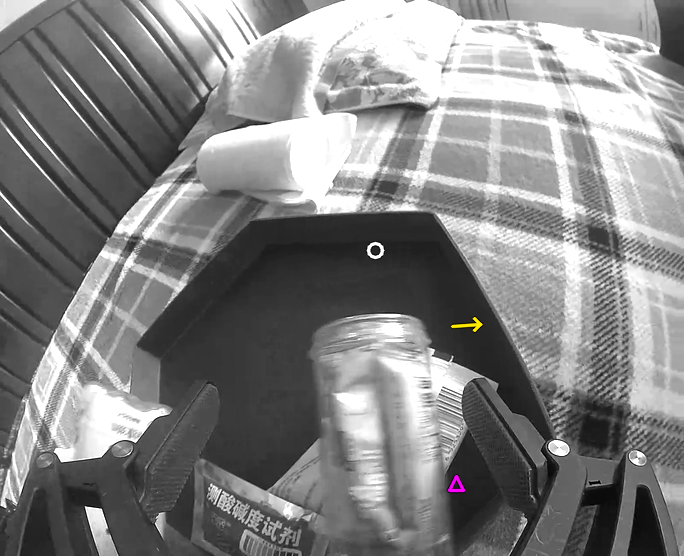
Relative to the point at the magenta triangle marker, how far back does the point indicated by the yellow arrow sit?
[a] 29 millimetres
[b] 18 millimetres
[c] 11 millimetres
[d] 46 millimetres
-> [d]
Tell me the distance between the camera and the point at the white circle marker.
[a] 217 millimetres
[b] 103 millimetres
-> [a]
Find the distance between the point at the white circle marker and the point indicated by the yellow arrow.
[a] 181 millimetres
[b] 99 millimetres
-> [b]
